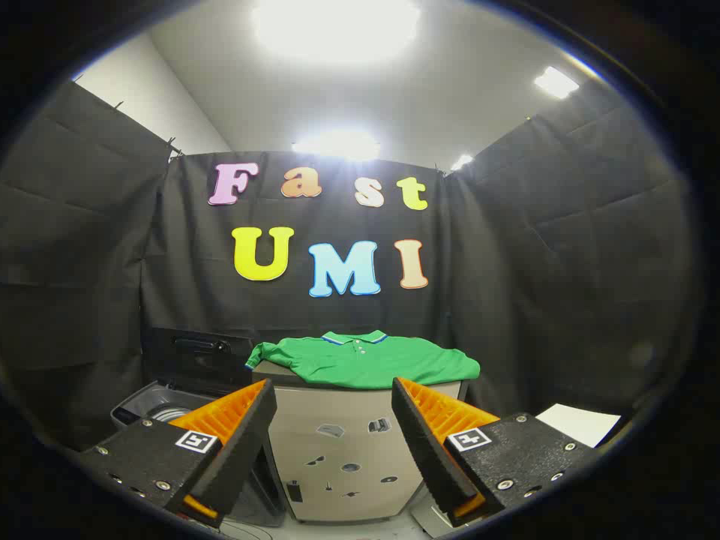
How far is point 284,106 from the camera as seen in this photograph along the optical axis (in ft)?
6.790

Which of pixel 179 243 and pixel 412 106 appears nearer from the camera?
pixel 179 243

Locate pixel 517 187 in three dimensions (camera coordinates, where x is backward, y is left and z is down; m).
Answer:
(-0.886, -0.717, -0.434)

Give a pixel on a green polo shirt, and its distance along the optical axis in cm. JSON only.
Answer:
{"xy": [364, 360], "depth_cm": 43.9}

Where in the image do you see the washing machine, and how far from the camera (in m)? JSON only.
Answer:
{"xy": [156, 409], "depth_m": 0.404}

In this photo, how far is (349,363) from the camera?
0.415 m

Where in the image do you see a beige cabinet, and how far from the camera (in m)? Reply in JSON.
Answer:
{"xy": [343, 450], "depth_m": 0.360}

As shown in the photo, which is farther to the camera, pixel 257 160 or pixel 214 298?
pixel 257 160

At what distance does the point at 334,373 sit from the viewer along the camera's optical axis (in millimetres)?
365

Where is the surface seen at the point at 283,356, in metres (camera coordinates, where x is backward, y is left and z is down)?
(-0.416, 0.140, 0.185)

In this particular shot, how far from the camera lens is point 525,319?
32.16 inches

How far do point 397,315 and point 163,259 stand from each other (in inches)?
49.55

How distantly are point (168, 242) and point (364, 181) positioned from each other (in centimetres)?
118.6

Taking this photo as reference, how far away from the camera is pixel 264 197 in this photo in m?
1.273

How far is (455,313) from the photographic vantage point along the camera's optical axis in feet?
3.837

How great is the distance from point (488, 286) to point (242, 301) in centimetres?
118.0

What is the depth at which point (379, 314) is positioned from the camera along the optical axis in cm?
121.5

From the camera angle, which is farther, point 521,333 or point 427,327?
point 427,327

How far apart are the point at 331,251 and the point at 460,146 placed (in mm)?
2825

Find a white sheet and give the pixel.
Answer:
(578, 424)

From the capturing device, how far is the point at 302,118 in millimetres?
2315
